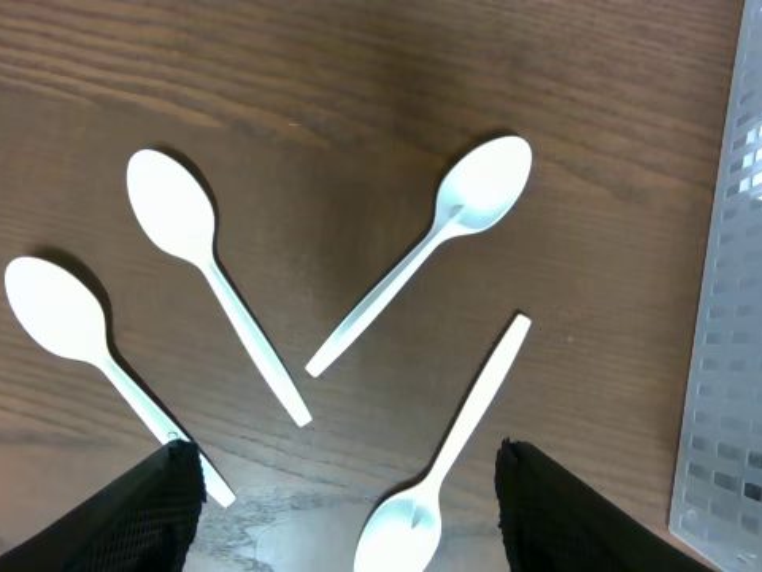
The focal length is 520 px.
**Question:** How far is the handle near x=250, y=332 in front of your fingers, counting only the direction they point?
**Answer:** 167 mm.

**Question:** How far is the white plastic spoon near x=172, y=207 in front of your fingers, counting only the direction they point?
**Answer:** 194 mm.

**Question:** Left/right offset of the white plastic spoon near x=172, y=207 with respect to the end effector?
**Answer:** 91 mm left.

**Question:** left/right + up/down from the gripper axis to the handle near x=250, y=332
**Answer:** 50 mm left / 72 mm down.

